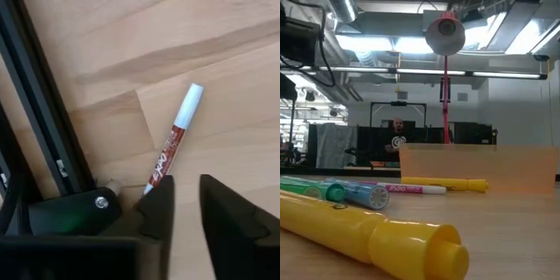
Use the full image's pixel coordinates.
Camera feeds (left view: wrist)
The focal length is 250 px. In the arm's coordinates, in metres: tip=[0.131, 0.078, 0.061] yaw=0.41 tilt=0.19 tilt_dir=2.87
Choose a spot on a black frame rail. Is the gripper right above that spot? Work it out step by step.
Black frame rail: at (21, 101)
Where the gripper would land: (184, 145)
Offset right in the image ≈ -0.117 m
Offset up in the image ≈ 0.032 m
Image right, in the arm's axes = (cos(yaw), sin(yaw)) = (cos(0.41), sin(0.41)) = (0.917, 0.399)
Image up, in the arm's axes = (-sin(yaw), cos(yaw)) = (-0.399, 0.917)
Move = offset right * image right + offset up * image up = -0.117 * (0.917, 0.399) + 0.032 * (-0.399, 0.917) = (-0.120, -0.017) m
Target = tip + move = (0.131, 0.078) + (-0.120, -0.017) = (0.011, 0.061) m
Distance to move = sqrt((-0.120)^2 + (-0.017)^2) = 0.121 m
Lined up (within 0.02 m)? 0.121 >= 0.02, so no
